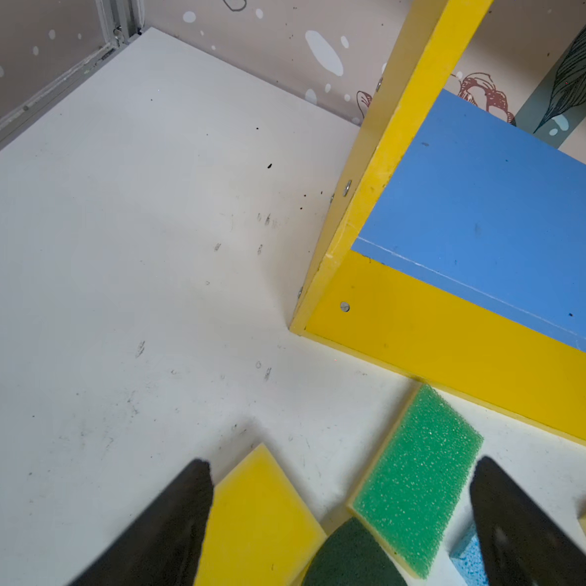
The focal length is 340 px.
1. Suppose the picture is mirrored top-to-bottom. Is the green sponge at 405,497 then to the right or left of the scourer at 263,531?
right
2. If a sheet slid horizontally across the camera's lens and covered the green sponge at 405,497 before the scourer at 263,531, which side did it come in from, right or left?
right
